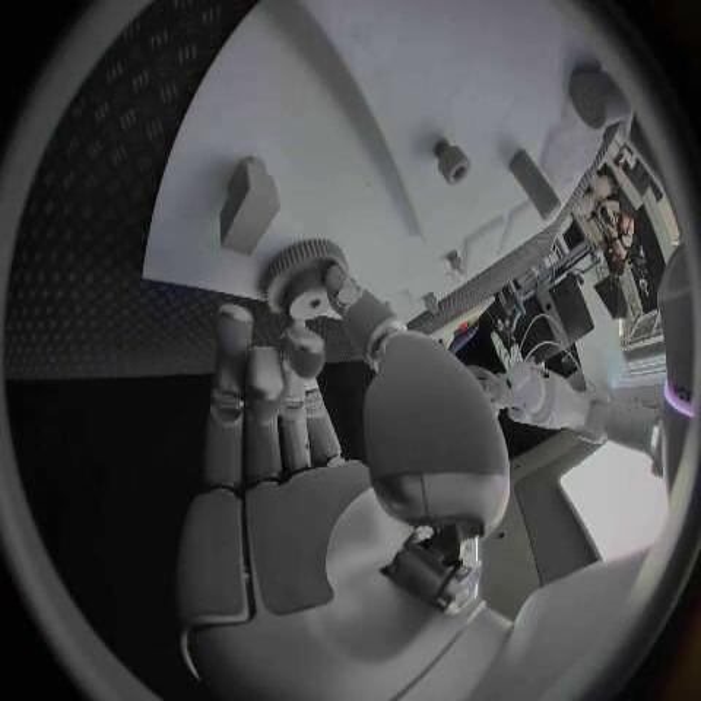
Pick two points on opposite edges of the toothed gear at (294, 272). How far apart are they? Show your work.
True size ≈ 5.0 cm
Opposite edges: (266, 293), (336, 244)
Size in the image = √((336 - 266)² + (293 - 244)²) = 85 px
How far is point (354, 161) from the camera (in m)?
0.073
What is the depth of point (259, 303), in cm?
14.3
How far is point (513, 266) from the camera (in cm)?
36.8
